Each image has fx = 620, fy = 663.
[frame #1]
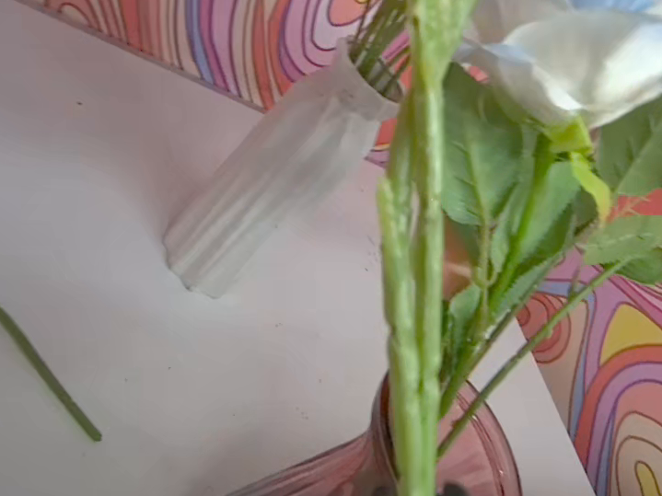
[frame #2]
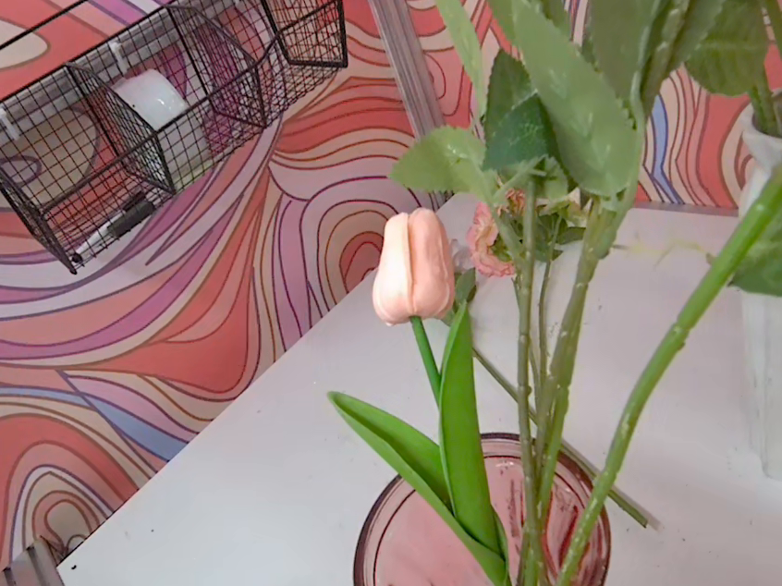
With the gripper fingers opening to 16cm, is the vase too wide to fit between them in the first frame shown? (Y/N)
N

